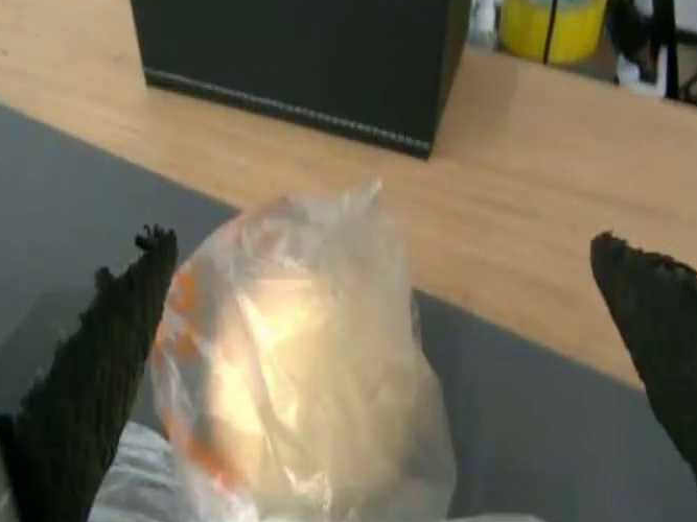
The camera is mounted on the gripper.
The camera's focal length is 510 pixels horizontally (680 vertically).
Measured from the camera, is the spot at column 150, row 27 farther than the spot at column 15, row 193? yes
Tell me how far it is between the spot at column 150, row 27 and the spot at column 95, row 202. around 10.3 cm
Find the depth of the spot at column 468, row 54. around 36.3 cm
